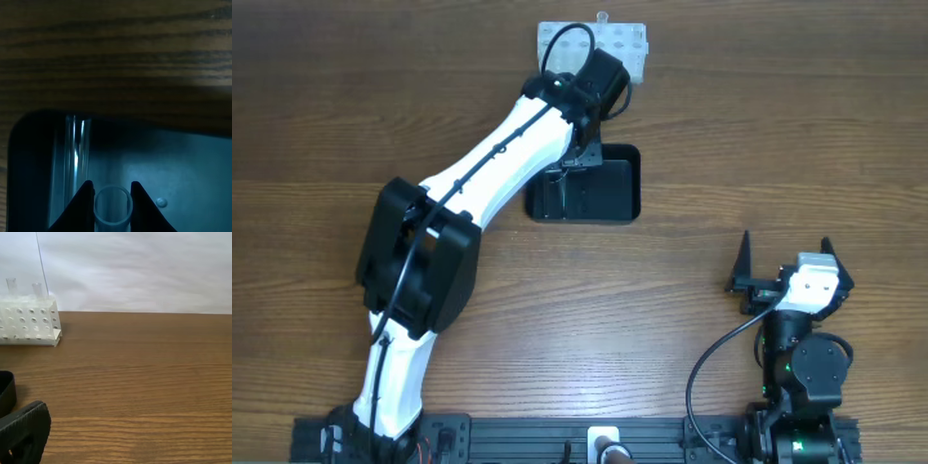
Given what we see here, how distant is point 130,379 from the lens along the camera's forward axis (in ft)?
1.222

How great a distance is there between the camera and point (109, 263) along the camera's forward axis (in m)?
0.557

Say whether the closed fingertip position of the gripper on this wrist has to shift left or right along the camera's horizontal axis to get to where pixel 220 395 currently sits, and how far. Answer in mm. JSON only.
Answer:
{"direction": "right", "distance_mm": 158}

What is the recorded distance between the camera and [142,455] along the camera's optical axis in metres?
0.254

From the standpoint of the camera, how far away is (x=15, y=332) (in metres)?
0.467

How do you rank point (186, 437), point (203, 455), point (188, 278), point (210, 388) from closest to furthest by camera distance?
point (203, 455), point (186, 437), point (210, 388), point (188, 278)

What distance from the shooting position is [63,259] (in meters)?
0.561

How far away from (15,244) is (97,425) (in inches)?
19.15

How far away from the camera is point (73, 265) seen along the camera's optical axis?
0.567 m

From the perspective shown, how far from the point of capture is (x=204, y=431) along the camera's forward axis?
0.273m

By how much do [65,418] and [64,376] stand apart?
0.312ft

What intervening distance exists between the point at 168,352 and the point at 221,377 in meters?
0.123

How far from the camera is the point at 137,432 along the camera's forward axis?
0.281 m

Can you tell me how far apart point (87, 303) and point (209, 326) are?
0.350m

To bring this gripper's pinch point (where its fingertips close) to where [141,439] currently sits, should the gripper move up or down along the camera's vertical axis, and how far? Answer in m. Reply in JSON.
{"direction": "down", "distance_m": 0.090}

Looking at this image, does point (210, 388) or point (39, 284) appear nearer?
point (210, 388)

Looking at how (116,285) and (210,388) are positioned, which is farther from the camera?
(116,285)

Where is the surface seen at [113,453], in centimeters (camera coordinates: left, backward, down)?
(0.3, -25.9, 13.0)

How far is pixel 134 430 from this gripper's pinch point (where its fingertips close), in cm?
20.5

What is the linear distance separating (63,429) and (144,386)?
14.1 cm

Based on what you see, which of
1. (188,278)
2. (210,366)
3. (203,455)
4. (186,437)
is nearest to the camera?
(203,455)

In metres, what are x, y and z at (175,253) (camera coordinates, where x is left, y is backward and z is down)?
(-0.153, -0.528, -0.247)

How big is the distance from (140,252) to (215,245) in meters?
0.196

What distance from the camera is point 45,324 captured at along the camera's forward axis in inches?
17.84

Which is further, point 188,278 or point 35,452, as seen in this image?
point 188,278

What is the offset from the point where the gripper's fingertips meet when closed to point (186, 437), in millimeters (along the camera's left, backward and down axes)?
(-77, -173, 90)

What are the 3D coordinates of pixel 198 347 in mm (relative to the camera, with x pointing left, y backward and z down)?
(-188, -455, -1)
